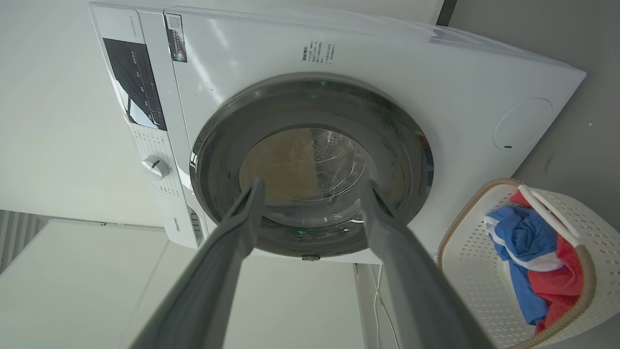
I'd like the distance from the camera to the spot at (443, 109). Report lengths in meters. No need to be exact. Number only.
0.42
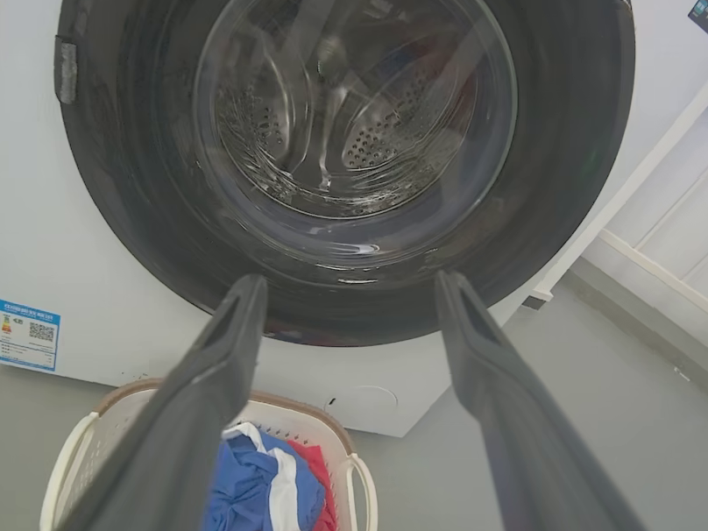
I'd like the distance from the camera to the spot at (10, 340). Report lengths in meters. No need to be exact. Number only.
0.53
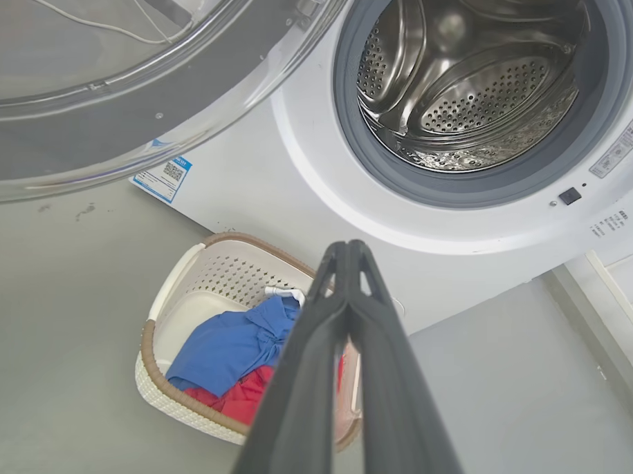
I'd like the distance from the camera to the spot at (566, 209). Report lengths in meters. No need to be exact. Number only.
0.44
